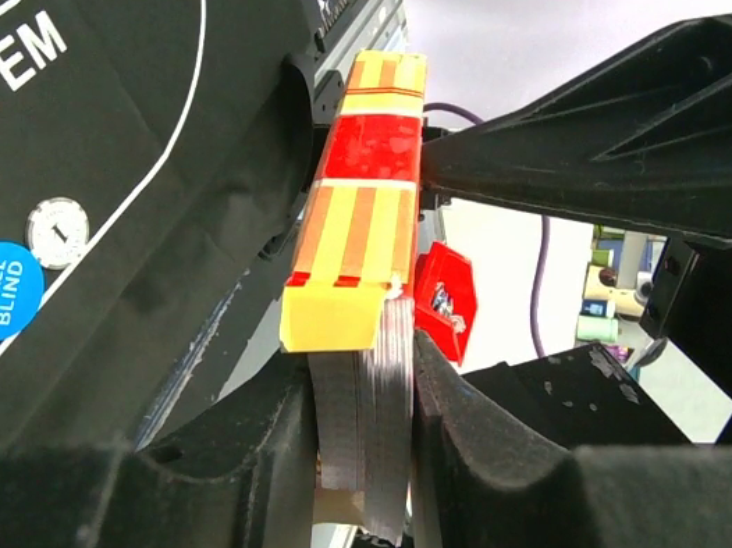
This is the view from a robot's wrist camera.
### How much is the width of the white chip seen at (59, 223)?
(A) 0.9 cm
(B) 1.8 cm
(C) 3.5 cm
C

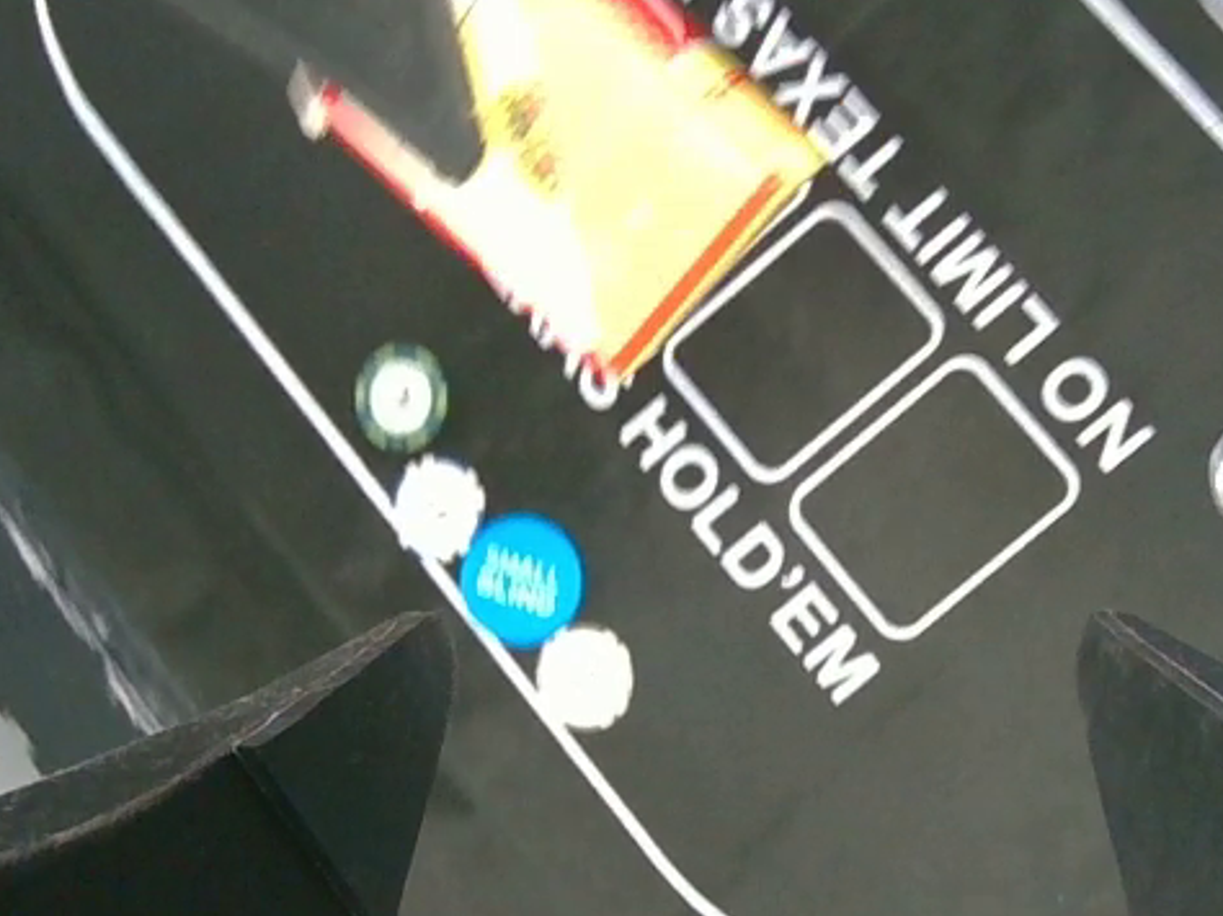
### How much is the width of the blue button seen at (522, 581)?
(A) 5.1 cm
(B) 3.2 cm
A

